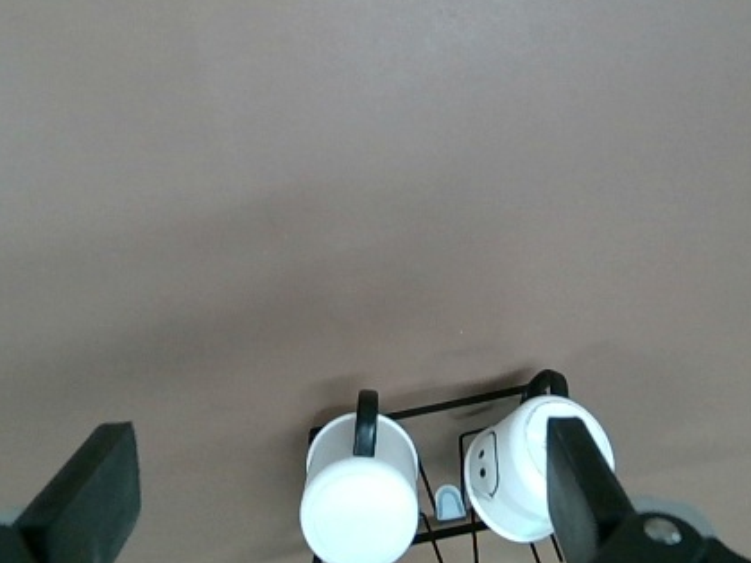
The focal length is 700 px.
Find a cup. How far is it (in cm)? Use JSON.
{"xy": [359, 499], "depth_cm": 49.2}
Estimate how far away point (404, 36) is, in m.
0.61
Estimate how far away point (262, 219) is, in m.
0.63
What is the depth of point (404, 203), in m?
0.63
